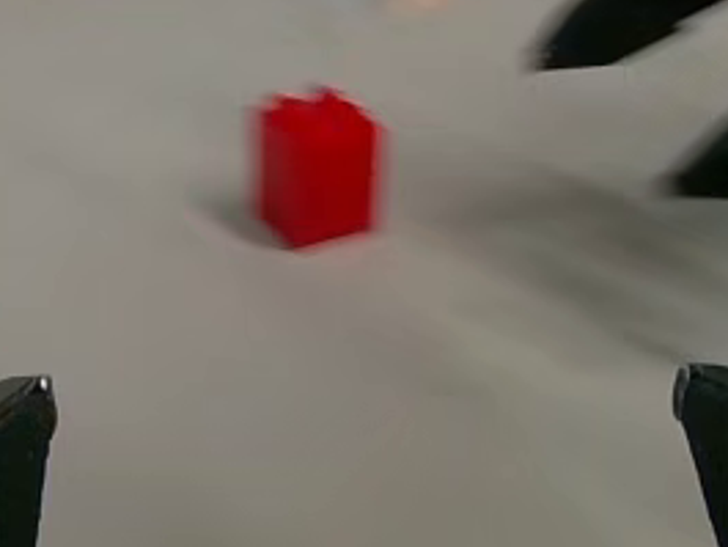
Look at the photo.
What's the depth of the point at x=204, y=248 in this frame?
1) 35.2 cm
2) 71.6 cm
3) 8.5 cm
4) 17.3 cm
1) 35.2 cm
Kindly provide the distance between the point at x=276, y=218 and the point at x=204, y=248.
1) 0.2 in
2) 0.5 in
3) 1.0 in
3) 1.0 in
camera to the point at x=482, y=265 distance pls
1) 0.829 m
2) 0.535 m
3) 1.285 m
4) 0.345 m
4) 0.345 m
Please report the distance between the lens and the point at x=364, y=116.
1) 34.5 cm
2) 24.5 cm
1) 34.5 cm
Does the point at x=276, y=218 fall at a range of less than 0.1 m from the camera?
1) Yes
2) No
2) No
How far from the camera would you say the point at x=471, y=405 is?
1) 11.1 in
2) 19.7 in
1) 11.1 in
